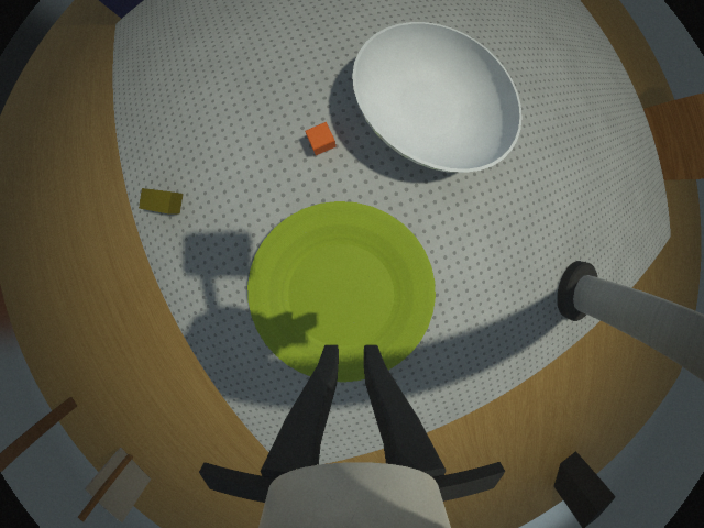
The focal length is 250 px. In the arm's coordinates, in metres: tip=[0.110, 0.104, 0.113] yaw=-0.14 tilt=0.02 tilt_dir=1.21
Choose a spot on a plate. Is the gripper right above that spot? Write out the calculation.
Plate: pixel (341, 287)
Where the gripper would land: (349, 303)
Offset right in the image ≈ -0.009 m
Offset up in the image ≈ 0.017 m
Image right, in the arm's axes = (cos(yaw), sin(yaw)) = (cos(-0.14), sin(-0.14)) = (0.990, -0.140)
Image up, in the arm's axes = (-sin(yaw), cos(yaw)) = (0.140, 0.990)
Move = offset right × image right + offset up × image up = -0.009 × (0.990, -0.140) + 0.017 × (0.140, 0.990) = (-0.007, 0.018) m
New position = tip + move = (0.110, 0.104) + (-0.007, 0.018) = (0.103, 0.122) m
Length of the move = √((-0.007)² + 0.018²) = 0.019 m
Lined up (within 0.02 m)? 0.019 < 0.02, so yes
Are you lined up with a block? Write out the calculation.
Block: pixel (161, 200)
Where the gripper would land: (349, 303)
Offset right in the image ≈ -0.220 m
Offset up in the image ≈ 0.118 m
Image right, in the arm's axes = (cos(yaw), sin(yaw)) = (cos(-0.14), sin(-0.14)) = (0.990, -0.140)
Image up, in the arm's axes = (-sin(yaw), cos(yaw)) = (0.140, 0.990)
Move = offset right × image right + offset up × image up = -0.220 × (0.990, -0.140) + 0.118 × (0.140, 0.990) = (-0.201, 0.148) m
New position = tip + move = (0.110, 0.104) + (-0.201, 0.148) = (-0.091, 0.252) m
Length of the move = √((-0.201)² + 0.148²) = 0.250 m
Lined up (within 0.02 m)? 0.250 ≥ 0.02, so no
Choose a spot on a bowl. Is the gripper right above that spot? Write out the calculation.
Bowl: pixel (437, 97)
Where the gripper would land: (349, 303)
Offset right in the image ≈ 0.098 m
Offset up in the image ≈ 0.237 m
Image right, in the arm's axes = (cos(yaw), sin(yaw)) = (cos(-0.14), sin(-0.14)) = (0.990, -0.140)
Image up, in the arm's axes = (-sin(yaw), cos(yaw)) = (0.140, 0.990)
Move = offset right × image right + offset up × image up = 0.098 × (0.990, -0.140) + 0.237 × (0.140, 0.990) = (0.130, 0.221) m
New position = tip + move = (0.110, 0.104) + (0.130, 0.221) = (0.240, 0.325) m
Length of the move = √(0.130² + 0.221²) = 0.256 m
Lined up (within 0.02 m)? 0.256 ≥ 0.02, so no
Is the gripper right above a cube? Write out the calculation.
Cube: pixel (320, 138)
Where the gripper would land: (349, 303)
Offset right in the image ≈ -0.031 m
Offset up in the image ≈ 0.169 m
Image right, in the arm's axes = (cos(yaw), sin(yaw)) = (cos(-0.14), sin(-0.14)) = (0.990, -0.140)
Image up, in the arm's axes = (-sin(yaw), cos(yaw)) = (0.140, 0.990)
Move = offset right × image right + offset up × image up = -0.031 × (0.990, -0.140) + 0.169 × (0.140, 0.990) = (-0.007, 0.172) m
New position = tip + move = (0.110, 0.104) + (-0.007, 0.172) = (0.103, 0.276) m
Length of the move = √((-0.007)² + 0.172²) = 0.172 m
Lined up (within 0.02 m)? 0.172 ≥ 0.02, so no
